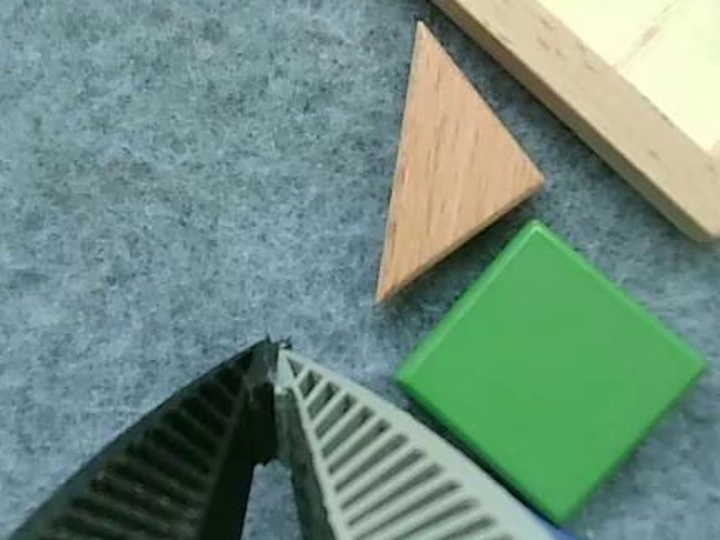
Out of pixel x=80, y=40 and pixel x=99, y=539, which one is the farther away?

Pixel x=80, y=40.

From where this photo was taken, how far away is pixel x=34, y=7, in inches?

~5.4 in.

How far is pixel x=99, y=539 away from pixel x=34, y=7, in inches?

~4.0 in.

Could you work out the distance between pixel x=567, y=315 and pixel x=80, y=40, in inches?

~3.9 in.

